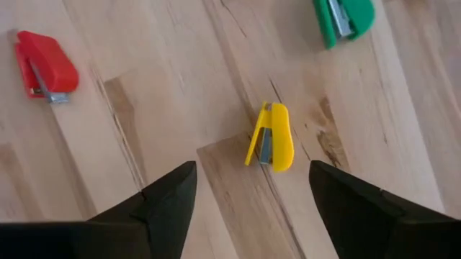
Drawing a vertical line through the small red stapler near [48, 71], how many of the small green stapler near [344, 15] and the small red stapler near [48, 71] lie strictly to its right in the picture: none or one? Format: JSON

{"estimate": "one"}

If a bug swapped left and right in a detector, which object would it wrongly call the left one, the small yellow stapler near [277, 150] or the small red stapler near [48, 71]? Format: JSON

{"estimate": "the small yellow stapler"}

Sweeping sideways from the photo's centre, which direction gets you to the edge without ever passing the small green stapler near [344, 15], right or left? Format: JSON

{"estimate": "left"}

